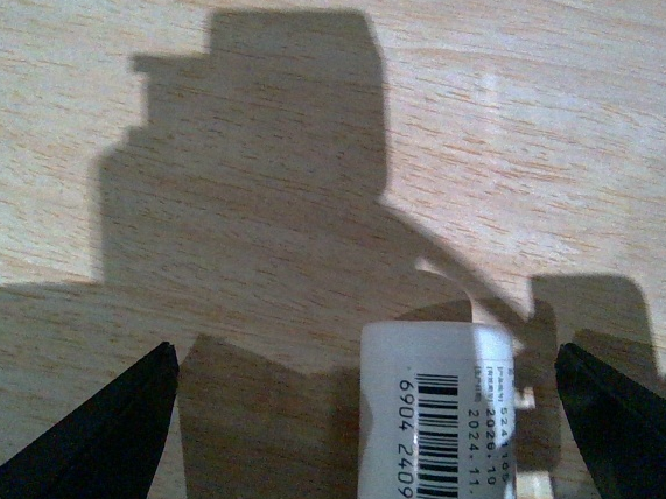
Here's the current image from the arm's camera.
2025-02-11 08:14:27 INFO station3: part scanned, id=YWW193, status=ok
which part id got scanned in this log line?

The scanned part id is YWW193.

Under 2 inches from the camera, the small white medicine bottle seen at [436, 428]?

no

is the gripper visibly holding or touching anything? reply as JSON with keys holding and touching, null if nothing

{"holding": null, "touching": null}

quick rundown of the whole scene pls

A white, rounded object printed with a barcode, numbers and dates is at the bottom of the view, on a light wood-grain surface. Two dark gripper fingertips come in from the left and right edges. Large dark shadows fall across the surface.

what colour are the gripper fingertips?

black

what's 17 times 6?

102

